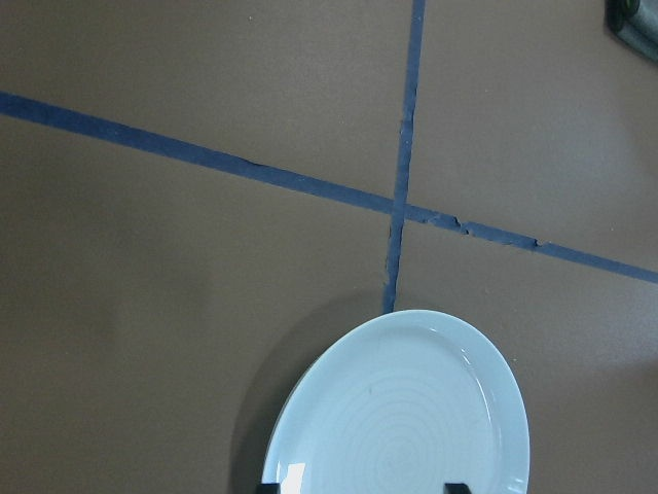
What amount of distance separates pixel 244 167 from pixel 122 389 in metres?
0.123

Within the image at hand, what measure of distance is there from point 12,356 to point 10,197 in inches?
2.65

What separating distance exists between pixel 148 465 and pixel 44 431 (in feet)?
0.157

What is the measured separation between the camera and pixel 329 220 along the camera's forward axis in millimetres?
276

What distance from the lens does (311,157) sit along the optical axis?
0.272 meters

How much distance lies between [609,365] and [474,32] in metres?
0.285

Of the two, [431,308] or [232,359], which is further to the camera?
[431,308]

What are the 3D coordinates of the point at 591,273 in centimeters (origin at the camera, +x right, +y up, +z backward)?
(21.3, -1.9, -38.8)

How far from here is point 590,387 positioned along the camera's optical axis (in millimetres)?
379

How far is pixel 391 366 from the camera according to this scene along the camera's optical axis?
0.286 metres

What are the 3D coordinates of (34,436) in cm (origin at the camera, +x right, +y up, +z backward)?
(-12.5, -7.9, -20.2)

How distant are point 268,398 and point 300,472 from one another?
4.3 cm

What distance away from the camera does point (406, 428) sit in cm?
28.9

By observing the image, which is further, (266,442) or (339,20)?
(339,20)

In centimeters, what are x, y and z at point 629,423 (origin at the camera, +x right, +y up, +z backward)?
(25.3, -14.6, -40.1)

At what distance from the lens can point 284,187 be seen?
26.4cm

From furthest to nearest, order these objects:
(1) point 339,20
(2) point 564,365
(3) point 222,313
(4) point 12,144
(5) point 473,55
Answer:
(2) point 564,365, (5) point 473,55, (1) point 339,20, (3) point 222,313, (4) point 12,144

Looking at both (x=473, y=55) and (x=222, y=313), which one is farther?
(x=473, y=55)

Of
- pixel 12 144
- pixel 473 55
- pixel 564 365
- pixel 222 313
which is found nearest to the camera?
pixel 12 144

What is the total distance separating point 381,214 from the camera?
0.293m

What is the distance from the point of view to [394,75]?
0.304 meters

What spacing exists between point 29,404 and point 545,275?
1.098 feet

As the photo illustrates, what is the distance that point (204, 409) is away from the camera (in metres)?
0.236
